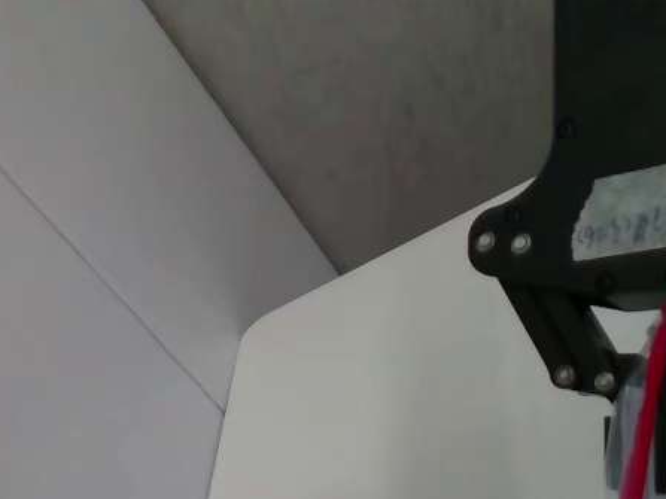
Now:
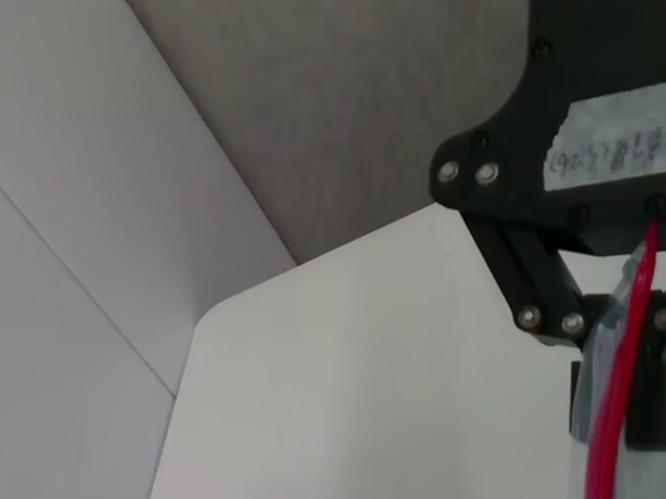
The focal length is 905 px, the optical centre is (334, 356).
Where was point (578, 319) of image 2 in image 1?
[609, 377]
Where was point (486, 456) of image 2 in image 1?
[530, 466]
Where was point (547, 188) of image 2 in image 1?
[576, 258]
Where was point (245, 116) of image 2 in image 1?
[278, 128]
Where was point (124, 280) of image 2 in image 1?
[170, 300]
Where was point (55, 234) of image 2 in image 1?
[104, 261]
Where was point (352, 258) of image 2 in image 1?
[390, 268]
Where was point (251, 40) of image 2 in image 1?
[281, 54]
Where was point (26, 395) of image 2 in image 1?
[84, 420]
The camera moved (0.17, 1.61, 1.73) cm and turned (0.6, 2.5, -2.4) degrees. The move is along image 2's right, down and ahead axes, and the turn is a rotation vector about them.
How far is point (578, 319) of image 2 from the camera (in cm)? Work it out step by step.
Same point in image 1: (609, 377)
Lens distortion: small
Without the rotation = (609, 377) rotated by (-0.6, -2.5, 2.4) degrees = (565, 397)
Parallax in y = 397 - 319 = 78 px
Pixels from centre = 397 - 356 = 41 px
Depth = (focal length * move down - pixels from centre * move ahead) / parallax = (905 * 1.61 - 41 * 1.73) / 78 = (1457.05 - 70.93) / 78 = 1386.12 / 78 = 17.8 cm
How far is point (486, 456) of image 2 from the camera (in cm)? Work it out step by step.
Same point in image 1: (530, 466)
Lens distortion: small
Without the rotation = (530, 466) rotated by (-0.6, -2.5, 2.4) degrees = (484, 482)
Parallax in y = 482 - 456 = 26 px
Pixels from centre = 482 - 356 = 126 px
Depth = (focal length * move down - pixels from centre * move ahead) / parallax = (905 * 1.61 - 126 * 1.73) / 26 = (1457.05 - 217.98) / 26 = 1239.07 / 26 = 47.7 cm
